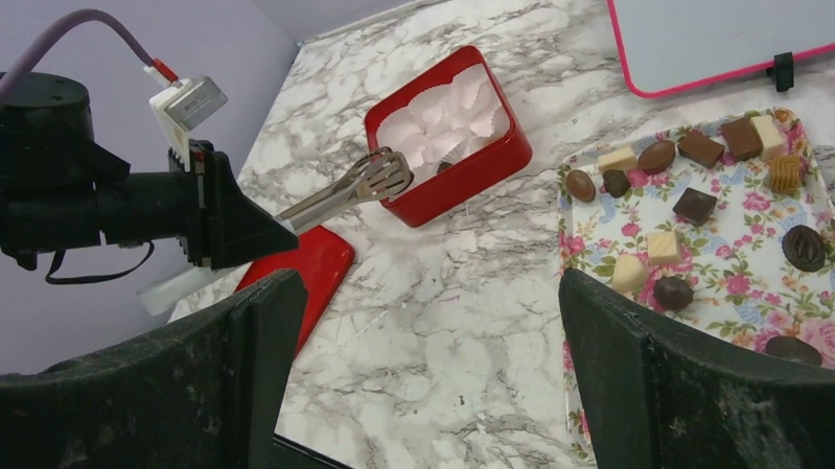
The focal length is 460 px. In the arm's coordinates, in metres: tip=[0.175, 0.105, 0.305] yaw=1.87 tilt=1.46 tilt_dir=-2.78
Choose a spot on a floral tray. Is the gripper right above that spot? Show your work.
Floral tray: pixel (761, 299)
Spot straight below the gripper: (621, 412)
Error right in the picture ~ 0.121 m
Error up in the picture ~ 0.071 m
Picture right, in the arm's axes = (cos(yaw), sin(yaw)) = (cos(1.87), sin(1.87)) = (-0.295, 0.956)
Picture up, in the arm's axes = (-sin(yaw), cos(yaw)) = (-0.956, -0.295)
Move = error right * picture right + error up * picture up = 0.121 * (-0.295, 0.956) + 0.071 * (-0.956, -0.295) = (-0.104, 0.095) m
Goal = tip + move = (0.175, 0.105) + (-0.104, 0.095) = (0.071, 0.200) m
Length of the move = sqrt((-0.104)**2 + 0.095**2) = 0.141 m
Lined up (within 0.02 m)? 0.141 >= 0.02, so no
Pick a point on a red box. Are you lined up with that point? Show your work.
Red box: pixel (500, 160)
Spot straight below the gripper: (621, 412)
Error right in the picture ~ -0.071 m
Error up in the picture ~ 0.267 m
Picture right, in the arm's axes = (cos(yaw), sin(yaw)) = (cos(1.87), sin(1.87)) = (-0.295, 0.956)
Picture up, in the arm's axes = (-sin(yaw), cos(yaw)) = (-0.956, -0.295)
Move = error right * picture right + error up * picture up = -0.071 * (-0.295, 0.956) + 0.267 * (-0.956, -0.295) = (-0.234, -0.147) m
Goal = tip + move = (0.175, 0.105) + (-0.234, -0.147) = (-0.059, -0.042) m
Length of the move = sqrt((-0.234)**2 + (-0.147)**2) = 0.276 m
Lined up (within 0.02 m)? 0.276 >= 0.02, so no
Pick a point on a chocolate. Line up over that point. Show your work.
Chocolate: pixel (804, 249)
Spot straight below the gripper: (621, 412)
Error right in the picture ~ 0.158 m
Error up in the picture ~ 0.098 m
Picture right, in the arm's axes = (cos(yaw), sin(yaw)) = (cos(1.87), sin(1.87)) = (-0.295, 0.956)
Picture up, in the arm's axes = (-sin(yaw), cos(yaw)) = (-0.956, -0.295)
Move = error right * picture right + error up * picture up = 0.158 * (-0.295, 0.956) + 0.098 * (-0.956, -0.295) = (-0.140, 0.122) m
Goal = tip + move = (0.175, 0.105) + (-0.140, 0.122) = (0.035, 0.227) m
Length of the move = sqrt((-0.140)**2 + 0.122**2) = 0.186 m
Already lined up (within 0.02 m)? 0.186 >= 0.02, so no
